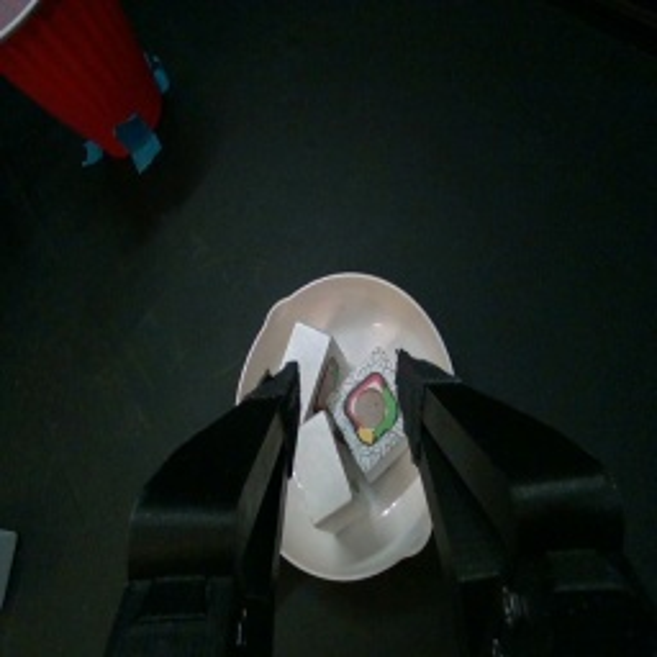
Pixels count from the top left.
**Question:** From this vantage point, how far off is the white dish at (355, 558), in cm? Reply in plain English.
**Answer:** From where the picture was taken, the white dish at (355, 558) is about 19.8 cm away.

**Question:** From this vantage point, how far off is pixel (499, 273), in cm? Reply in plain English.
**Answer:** From where the picture was taken, pixel (499, 273) is about 23.1 cm away.

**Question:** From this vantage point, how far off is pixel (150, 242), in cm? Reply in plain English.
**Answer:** From where the picture was taken, pixel (150, 242) is about 30.4 cm away.

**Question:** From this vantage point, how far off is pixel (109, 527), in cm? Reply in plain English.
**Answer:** From where the picture was taken, pixel (109, 527) is about 24.1 cm away.

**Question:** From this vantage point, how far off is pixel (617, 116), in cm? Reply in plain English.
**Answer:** From where the picture was taken, pixel (617, 116) is about 24.2 cm away.

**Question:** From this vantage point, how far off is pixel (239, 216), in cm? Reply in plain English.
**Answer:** From where the picture was taken, pixel (239, 216) is about 28.9 cm away.

